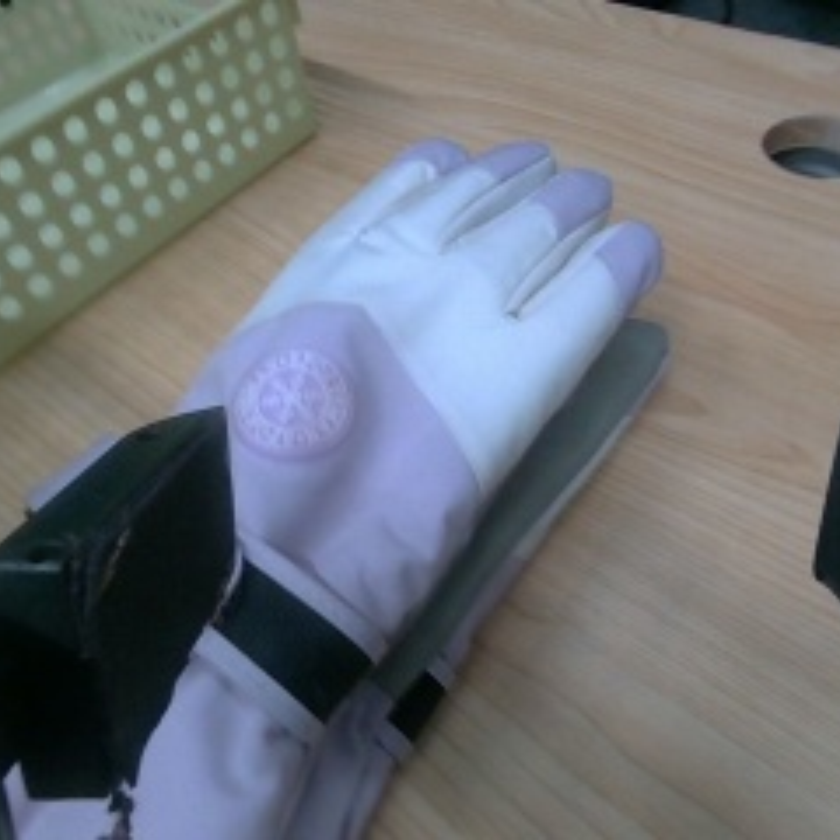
I'd like to know the width of the round embossed badge @ column 295, row 397.
=> 1.1in
